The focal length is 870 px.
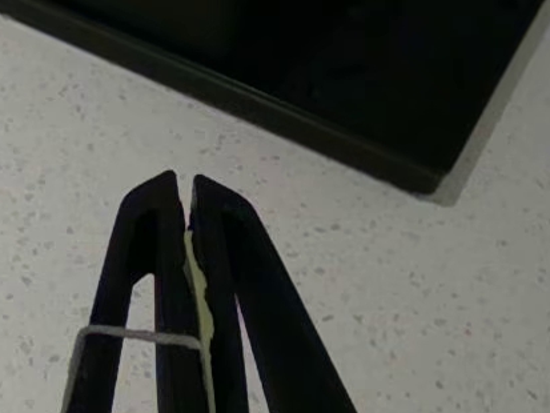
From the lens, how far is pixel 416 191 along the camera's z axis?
1.202 feet

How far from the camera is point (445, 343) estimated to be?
31.6 centimetres

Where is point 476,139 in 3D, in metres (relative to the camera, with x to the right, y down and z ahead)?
(0.085, -0.029, 0.404)

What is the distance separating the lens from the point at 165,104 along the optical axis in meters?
0.379

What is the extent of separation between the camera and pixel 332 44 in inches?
16.59

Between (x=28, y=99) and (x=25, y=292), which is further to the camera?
(x=28, y=99)

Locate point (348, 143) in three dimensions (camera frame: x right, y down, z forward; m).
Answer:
(0.028, -0.025, 0.367)

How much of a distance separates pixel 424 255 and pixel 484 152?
74 millimetres

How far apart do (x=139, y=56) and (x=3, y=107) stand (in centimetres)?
6.5

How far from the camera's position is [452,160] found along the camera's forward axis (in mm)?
360

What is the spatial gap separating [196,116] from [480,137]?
125 millimetres

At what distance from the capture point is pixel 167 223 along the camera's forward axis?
11.9 cm

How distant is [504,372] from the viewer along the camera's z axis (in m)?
0.313

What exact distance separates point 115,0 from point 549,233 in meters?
0.203

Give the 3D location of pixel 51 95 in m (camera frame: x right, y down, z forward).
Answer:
(-0.097, -0.048, 0.368)

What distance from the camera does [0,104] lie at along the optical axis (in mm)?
358

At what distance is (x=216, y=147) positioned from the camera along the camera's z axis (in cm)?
36.5

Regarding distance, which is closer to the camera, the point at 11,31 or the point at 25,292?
the point at 25,292

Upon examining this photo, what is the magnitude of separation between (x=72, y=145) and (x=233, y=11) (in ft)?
0.275

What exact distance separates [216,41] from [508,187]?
135 millimetres
